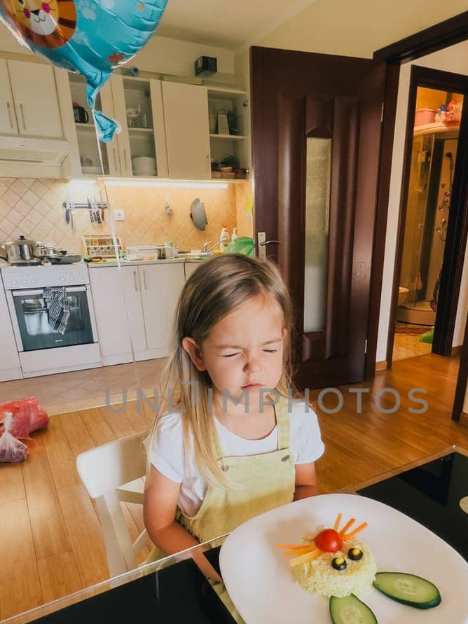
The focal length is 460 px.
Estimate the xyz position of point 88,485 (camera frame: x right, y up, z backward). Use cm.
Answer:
(-30, -36, -91)

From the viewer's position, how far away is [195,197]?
15.1ft

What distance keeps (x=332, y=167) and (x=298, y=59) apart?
59 centimetres

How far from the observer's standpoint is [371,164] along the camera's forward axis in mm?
3067

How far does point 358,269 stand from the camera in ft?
10.3

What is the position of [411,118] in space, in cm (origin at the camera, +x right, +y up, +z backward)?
(122, 126, -334)

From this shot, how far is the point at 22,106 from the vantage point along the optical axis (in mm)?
3784

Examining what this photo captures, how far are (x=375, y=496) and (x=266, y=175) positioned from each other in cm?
236

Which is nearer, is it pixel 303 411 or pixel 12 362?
pixel 303 411

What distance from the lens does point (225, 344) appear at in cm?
84

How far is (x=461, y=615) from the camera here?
48cm

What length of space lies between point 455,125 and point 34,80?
139 inches

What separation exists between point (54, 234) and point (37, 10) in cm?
318

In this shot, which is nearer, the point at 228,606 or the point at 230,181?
the point at 228,606

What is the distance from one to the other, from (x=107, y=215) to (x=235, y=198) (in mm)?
1248

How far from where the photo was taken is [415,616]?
51cm

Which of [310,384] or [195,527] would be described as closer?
[195,527]

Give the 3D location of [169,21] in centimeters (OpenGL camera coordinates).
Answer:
(-47, 215, -405)

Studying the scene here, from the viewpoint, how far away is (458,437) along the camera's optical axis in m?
2.33

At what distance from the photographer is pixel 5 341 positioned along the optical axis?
3518mm

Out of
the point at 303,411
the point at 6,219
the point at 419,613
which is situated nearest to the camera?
the point at 419,613

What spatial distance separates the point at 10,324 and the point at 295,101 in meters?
2.48

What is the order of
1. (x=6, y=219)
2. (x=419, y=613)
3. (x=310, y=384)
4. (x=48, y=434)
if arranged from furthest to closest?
(x=6, y=219), (x=310, y=384), (x=48, y=434), (x=419, y=613)
